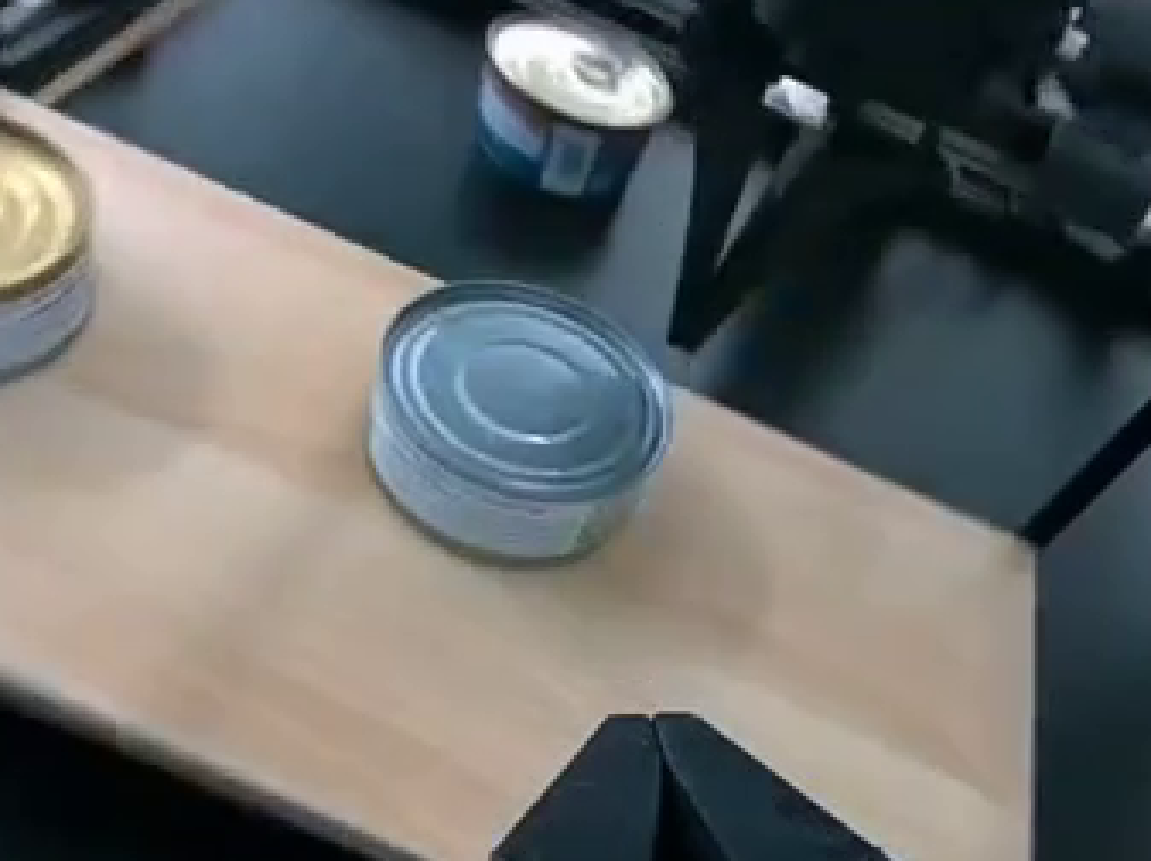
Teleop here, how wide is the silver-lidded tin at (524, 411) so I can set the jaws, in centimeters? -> about 8.5 centimeters
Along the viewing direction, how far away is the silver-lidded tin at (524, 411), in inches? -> about 12.5 inches
